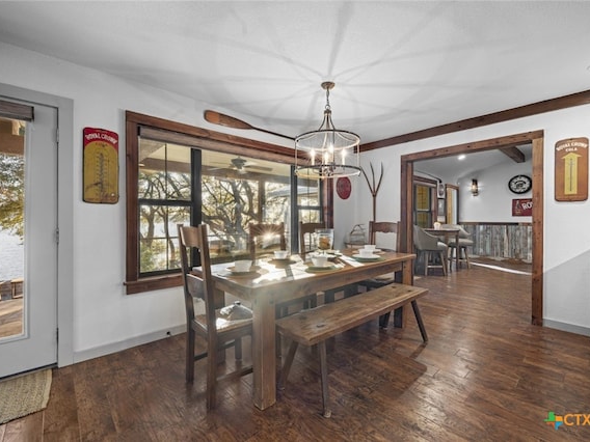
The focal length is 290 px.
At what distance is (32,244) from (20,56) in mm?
1370

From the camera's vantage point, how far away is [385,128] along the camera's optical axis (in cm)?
398

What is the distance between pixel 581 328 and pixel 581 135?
6.22 feet

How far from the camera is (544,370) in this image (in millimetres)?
2065

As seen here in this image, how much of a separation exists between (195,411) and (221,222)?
6.67 feet

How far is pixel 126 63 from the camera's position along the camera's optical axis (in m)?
2.34

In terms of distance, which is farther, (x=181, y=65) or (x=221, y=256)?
(x=221, y=256)

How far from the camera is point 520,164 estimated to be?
7378 mm

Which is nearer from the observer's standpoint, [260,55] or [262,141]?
[260,55]

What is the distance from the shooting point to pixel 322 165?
2396 millimetres

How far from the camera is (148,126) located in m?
2.72

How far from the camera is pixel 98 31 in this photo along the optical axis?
194 centimetres

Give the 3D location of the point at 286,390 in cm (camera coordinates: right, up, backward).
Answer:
(-6, -112, -189)

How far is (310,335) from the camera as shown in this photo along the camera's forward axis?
1.67m

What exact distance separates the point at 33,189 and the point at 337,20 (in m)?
2.47

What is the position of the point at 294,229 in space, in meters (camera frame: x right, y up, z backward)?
(0.00, -0.13, -4.15)

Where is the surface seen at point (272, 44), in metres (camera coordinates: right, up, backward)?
(-0.16, 1.27, -2.06)

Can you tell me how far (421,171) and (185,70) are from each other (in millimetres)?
6159

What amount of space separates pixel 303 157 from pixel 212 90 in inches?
70.3

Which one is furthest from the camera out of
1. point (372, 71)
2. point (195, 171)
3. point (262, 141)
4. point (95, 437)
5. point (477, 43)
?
point (262, 141)

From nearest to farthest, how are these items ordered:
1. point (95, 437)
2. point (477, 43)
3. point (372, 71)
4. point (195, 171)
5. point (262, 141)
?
point (95, 437)
point (477, 43)
point (372, 71)
point (195, 171)
point (262, 141)

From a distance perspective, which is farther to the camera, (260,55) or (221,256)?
(221,256)

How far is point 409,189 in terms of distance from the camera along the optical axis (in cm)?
433
